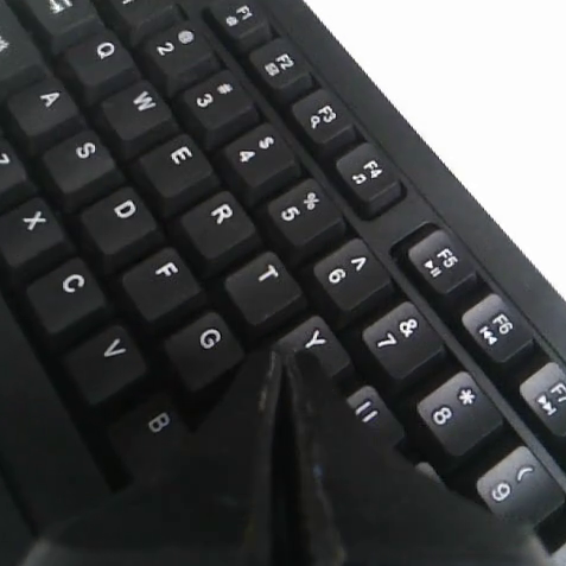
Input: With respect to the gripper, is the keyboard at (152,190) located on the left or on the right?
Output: left
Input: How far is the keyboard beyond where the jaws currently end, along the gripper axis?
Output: 3.7 cm
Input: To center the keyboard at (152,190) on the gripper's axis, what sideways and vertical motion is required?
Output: 3.0 cm to the left / 4.1 cm up
